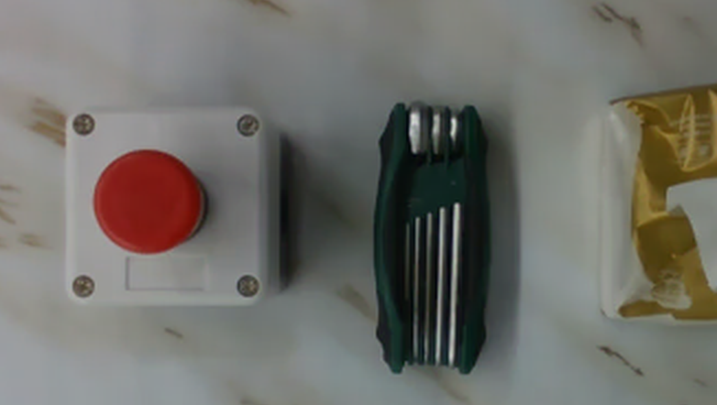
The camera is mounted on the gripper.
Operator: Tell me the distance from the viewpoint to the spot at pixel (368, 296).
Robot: 41.8 cm or so.
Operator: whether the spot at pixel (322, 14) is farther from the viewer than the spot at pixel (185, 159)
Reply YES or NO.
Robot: YES
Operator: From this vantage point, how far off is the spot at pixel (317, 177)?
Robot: Roughly 42.1 cm.
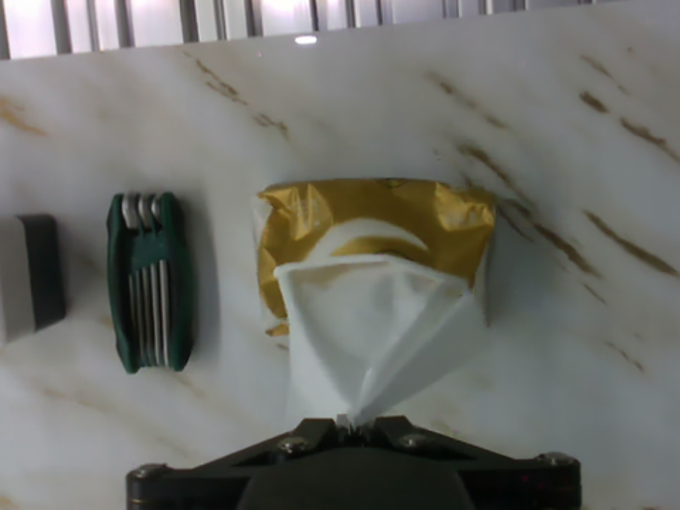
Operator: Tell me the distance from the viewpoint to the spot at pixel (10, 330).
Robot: 35.8 cm or so.
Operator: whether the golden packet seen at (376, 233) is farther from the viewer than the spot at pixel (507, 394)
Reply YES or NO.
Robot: NO
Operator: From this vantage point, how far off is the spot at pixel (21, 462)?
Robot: Roughly 43.0 cm.
